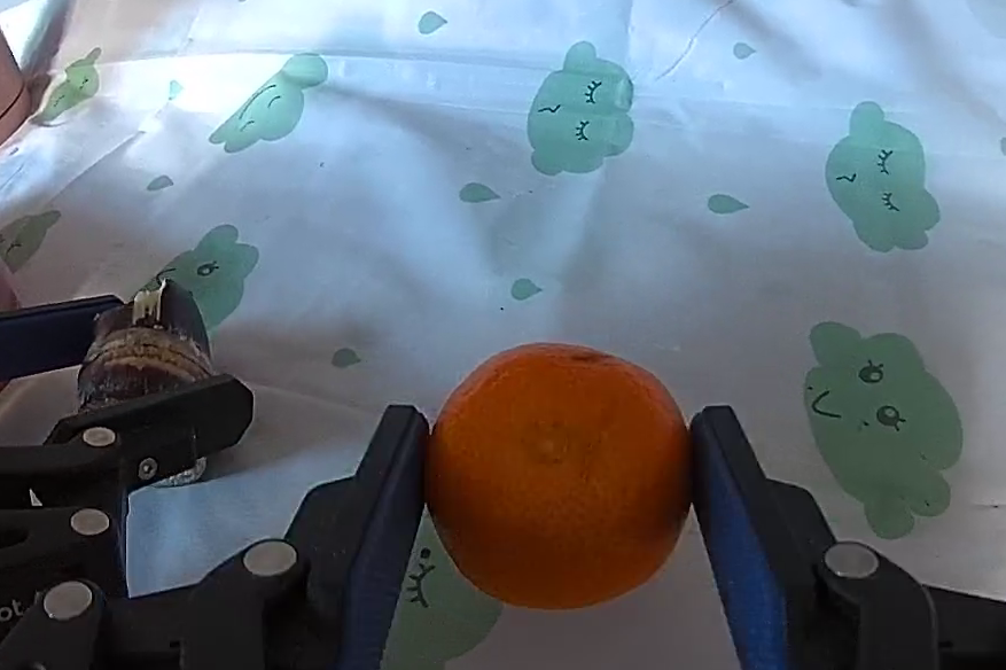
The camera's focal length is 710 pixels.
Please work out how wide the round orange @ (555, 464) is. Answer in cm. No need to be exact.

4 centimetres

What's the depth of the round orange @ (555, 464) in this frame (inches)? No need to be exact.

4 inches

